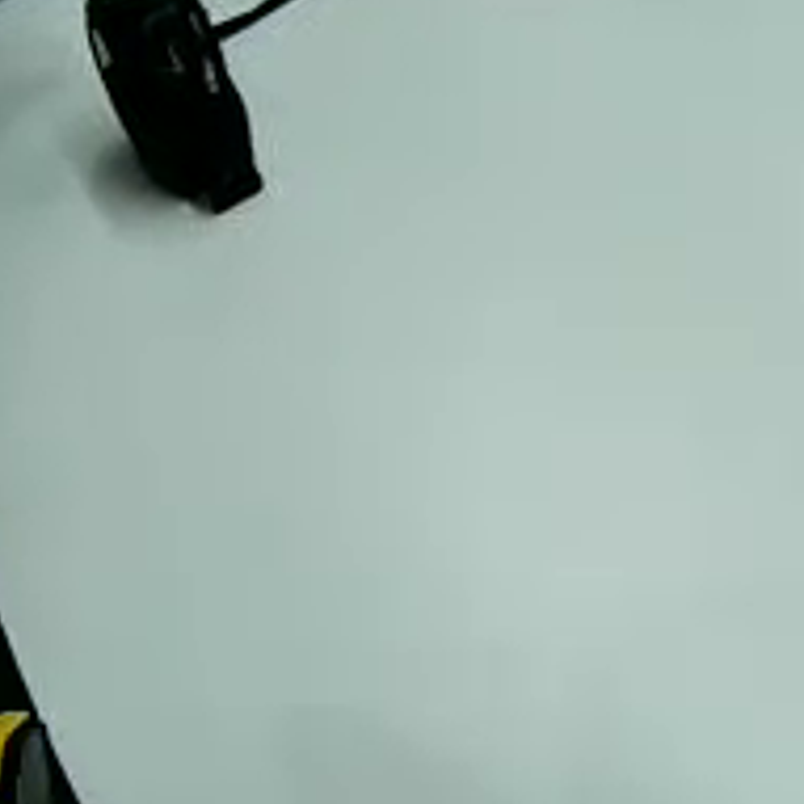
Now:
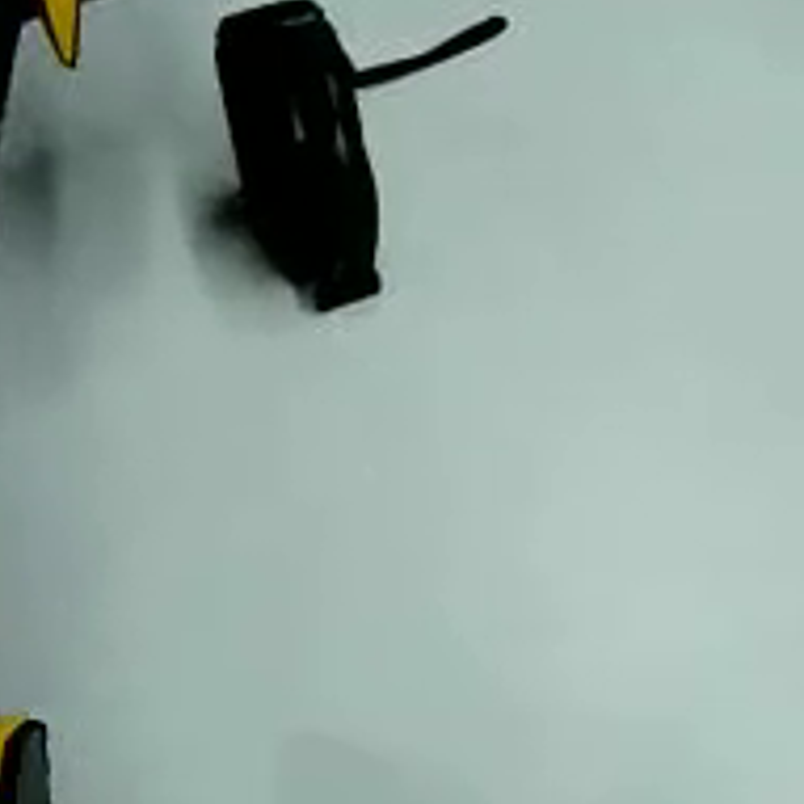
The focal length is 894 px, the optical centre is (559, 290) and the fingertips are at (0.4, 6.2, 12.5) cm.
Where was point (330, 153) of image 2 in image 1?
[202, 83]
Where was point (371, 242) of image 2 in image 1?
[248, 152]
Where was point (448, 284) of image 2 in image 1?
[322, 210]
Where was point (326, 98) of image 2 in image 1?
[192, 34]
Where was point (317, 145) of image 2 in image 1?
[191, 76]
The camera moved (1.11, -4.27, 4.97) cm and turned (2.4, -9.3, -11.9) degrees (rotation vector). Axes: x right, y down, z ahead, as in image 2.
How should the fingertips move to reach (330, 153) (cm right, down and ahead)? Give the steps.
In image 1: (202, 83)
Lens distortion: too large to triangulate
Depth ≈ 30.3 cm
Right of the camera ≈ -8.0 cm
Down from the camera ≈ -4.8 cm
From the fingertips = (right, down, depth) - fingertips = (-8.0, -4.8, 30.3) - (0.4, 6.2, 12.5) = (-8.4, -11.0, 17.8) cm
Is that point where the fingertips would close? no
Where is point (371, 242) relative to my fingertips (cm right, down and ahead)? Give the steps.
In image 1: (248, 152)
Lens distortion: too large to triangulate
Depth ≈ 31.0 cm
Right of the camera = (x - centre x) · depth / focal length = (371 - 559) · 31.0 / 894 = -6.5 cm
Down from the camera = (y - centre y) · depth / focal length = (242 - 290) · 31.0 / 894 = -1.7 cm
From the fingertips = (right, down, depth) - fingertips = (-6.5, -1.7, 31.0) - (0.4, 6.2, 12.5) = (-6.9, -7.9, 18.5) cm
Is that point where the fingertips would close? no
